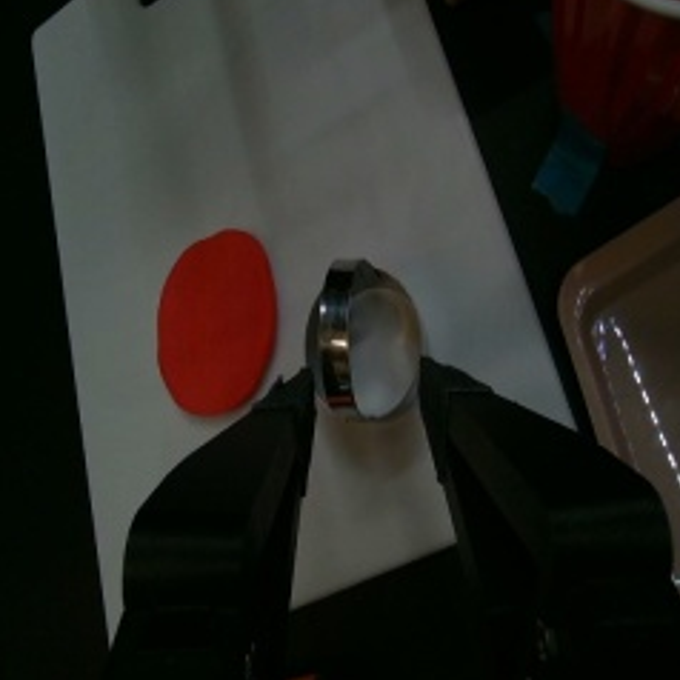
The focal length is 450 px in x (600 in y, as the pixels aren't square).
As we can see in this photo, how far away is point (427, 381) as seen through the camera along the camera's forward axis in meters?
0.13

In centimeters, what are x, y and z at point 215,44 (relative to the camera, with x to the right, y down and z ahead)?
(-7.9, -14.1, 28.2)

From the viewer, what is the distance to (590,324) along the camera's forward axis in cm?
19.4

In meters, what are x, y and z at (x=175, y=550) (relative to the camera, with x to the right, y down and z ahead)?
(-0.026, 0.025, 0.071)

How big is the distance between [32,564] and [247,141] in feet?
0.77

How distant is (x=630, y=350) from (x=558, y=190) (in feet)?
0.20

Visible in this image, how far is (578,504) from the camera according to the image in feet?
0.24

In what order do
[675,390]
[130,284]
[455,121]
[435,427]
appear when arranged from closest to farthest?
[435,427], [675,390], [455,121], [130,284]

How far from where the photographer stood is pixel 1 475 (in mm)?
291

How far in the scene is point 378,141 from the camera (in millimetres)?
237

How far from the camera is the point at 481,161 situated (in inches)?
8.61

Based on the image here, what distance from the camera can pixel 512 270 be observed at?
20.8 cm

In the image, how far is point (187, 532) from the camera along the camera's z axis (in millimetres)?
72

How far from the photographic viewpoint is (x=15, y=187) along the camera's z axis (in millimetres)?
323

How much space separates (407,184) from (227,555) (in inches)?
7.38

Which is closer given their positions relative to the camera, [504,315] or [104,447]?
[504,315]

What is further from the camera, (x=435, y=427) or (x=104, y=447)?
(x=104, y=447)

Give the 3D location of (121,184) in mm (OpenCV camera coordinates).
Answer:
(-144, -77, 291)

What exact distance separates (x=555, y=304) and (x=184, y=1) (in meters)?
0.27

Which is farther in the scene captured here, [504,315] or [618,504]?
[504,315]

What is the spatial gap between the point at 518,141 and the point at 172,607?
210 mm

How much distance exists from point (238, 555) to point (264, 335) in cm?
16.9

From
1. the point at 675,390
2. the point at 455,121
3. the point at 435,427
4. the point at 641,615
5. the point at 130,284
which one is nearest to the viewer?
the point at 641,615
